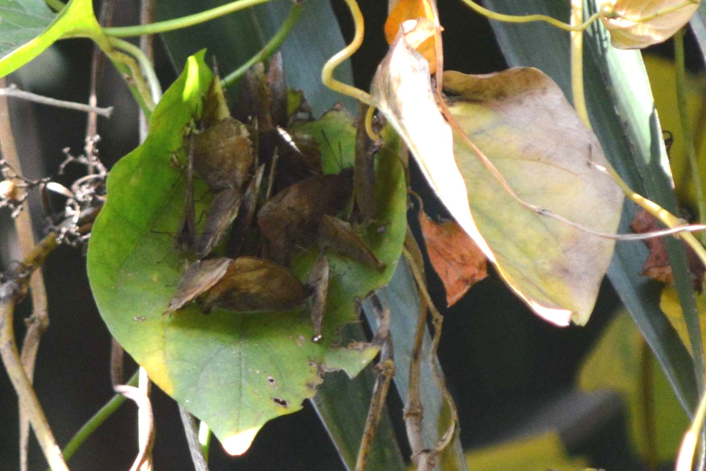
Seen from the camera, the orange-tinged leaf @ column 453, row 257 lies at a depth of 12 inches.
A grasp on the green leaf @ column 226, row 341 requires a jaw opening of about 3 inches.
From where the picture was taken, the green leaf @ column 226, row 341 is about 11 inches away.
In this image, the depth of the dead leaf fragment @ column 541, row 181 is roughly 10 inches.
